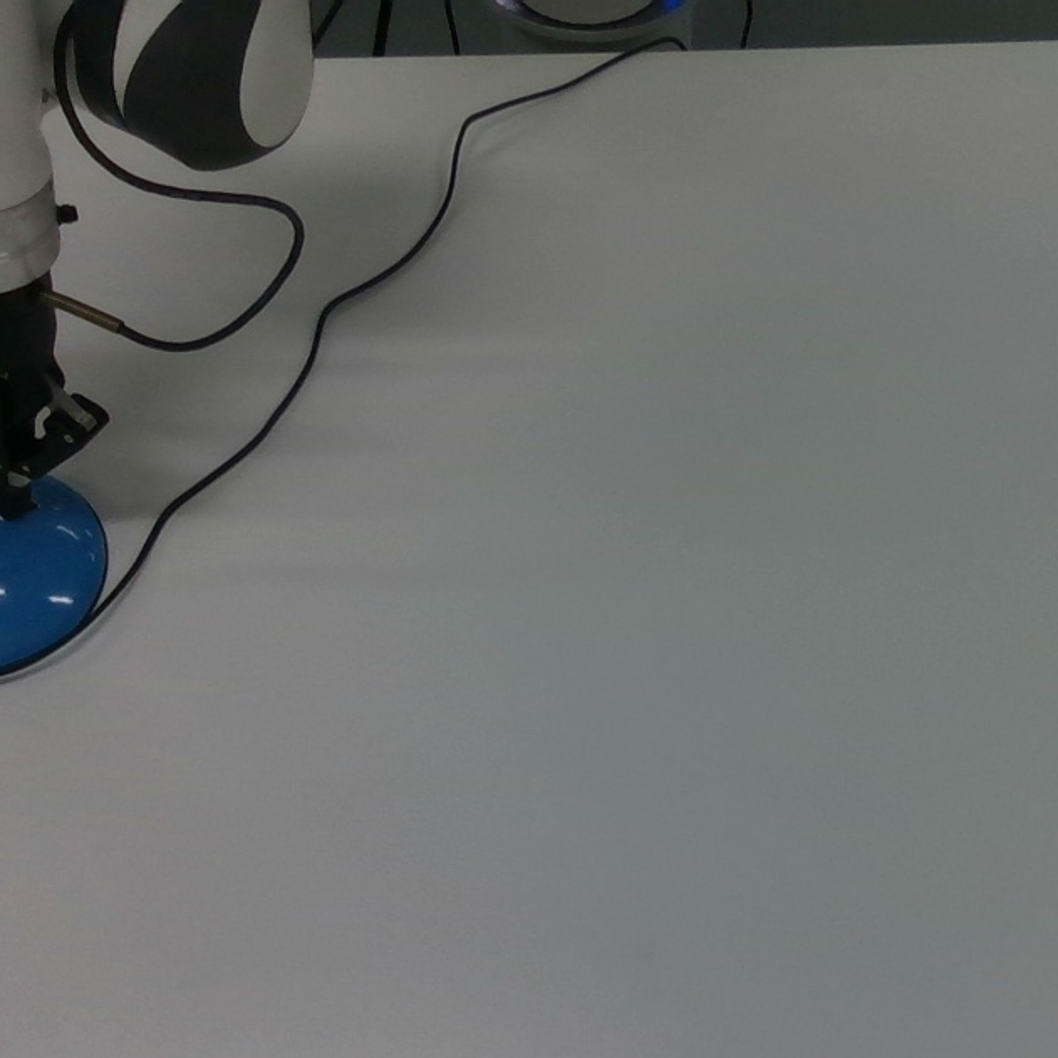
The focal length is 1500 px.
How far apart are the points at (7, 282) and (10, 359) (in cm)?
5.3
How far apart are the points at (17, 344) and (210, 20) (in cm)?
20.2
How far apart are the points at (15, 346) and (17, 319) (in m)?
0.016
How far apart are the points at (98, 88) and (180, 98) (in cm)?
4.9
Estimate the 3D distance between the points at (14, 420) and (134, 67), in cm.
22.2
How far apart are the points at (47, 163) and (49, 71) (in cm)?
4.3
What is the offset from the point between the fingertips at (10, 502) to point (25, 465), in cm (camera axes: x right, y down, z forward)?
3.0, -1.7, -4.7
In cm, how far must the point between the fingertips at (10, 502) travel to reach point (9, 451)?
6.1
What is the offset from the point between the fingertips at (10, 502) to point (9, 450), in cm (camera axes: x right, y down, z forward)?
2.3, -2.5, -5.1
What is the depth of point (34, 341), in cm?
77.3
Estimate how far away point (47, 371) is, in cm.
79.4
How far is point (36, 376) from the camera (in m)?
0.787
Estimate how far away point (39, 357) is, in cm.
78.3
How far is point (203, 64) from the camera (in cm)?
68.3
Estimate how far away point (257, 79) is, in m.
0.699
